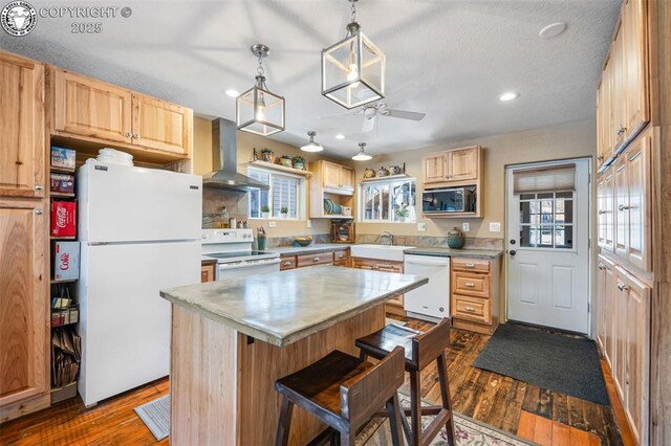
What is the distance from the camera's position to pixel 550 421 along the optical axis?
1.91 metres

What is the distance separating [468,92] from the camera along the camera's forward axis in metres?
2.67

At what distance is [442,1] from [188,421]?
2.51 m

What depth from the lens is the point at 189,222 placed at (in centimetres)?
249

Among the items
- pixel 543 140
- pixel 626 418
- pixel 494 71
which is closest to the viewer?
pixel 626 418

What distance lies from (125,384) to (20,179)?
60.7 inches

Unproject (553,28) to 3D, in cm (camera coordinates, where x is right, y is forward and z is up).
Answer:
(131, 177, 117)

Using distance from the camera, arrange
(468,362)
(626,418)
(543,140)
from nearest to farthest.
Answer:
(626,418) → (468,362) → (543,140)

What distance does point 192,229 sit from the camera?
2.52 m

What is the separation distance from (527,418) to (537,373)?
74 cm

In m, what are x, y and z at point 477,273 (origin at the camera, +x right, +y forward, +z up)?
(1.66, 3.45, -0.59)

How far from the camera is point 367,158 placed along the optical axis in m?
3.81

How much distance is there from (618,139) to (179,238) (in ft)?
9.95

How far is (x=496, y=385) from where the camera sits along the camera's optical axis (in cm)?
233

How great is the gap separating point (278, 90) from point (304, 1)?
1.11m

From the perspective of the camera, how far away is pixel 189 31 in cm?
184

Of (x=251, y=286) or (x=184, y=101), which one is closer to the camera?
(x=251, y=286)

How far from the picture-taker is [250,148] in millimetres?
3930

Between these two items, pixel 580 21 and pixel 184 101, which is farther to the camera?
pixel 184 101

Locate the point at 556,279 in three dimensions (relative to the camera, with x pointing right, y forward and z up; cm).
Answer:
(266, 356, -68)

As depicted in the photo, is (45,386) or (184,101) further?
(184,101)

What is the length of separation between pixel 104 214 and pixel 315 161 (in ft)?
10.3

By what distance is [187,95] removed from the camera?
2.76 meters
